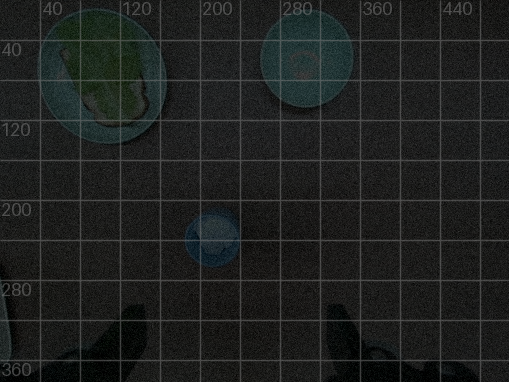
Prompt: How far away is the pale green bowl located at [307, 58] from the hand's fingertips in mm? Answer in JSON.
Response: {"answer_mm": 429}

